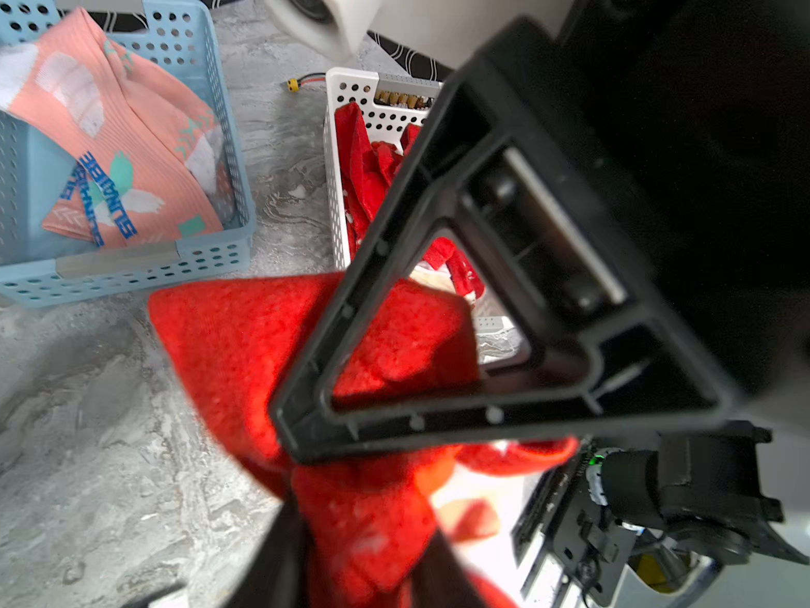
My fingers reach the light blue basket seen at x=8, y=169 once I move 12.6 inches to the left, 1.6 inches up and 10.6 inches forward.
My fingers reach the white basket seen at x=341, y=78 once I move 0.7 inches to the left, 4.5 inches up and 15.6 inches forward.
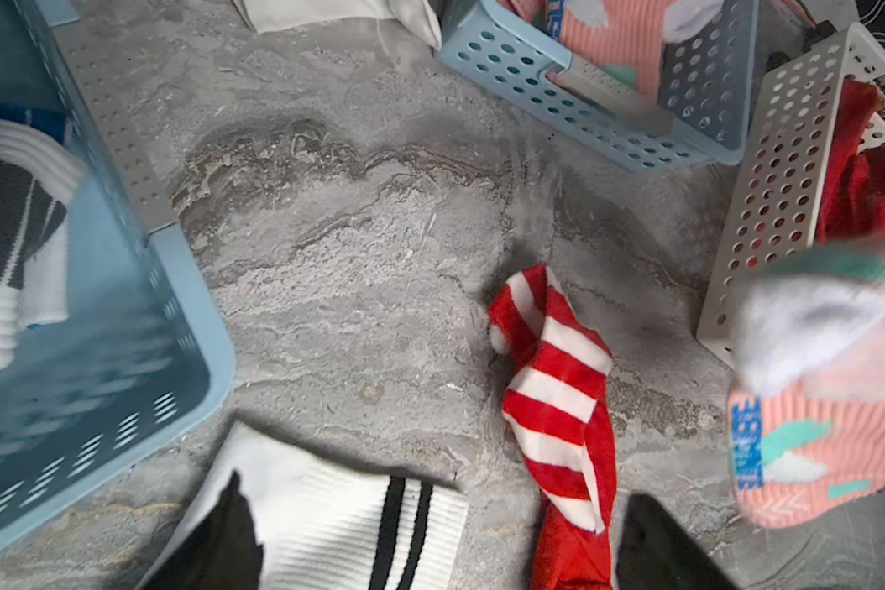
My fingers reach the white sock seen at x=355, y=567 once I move 1.7 inches to the left, 7.2 inches down and 4.4 inches forward.
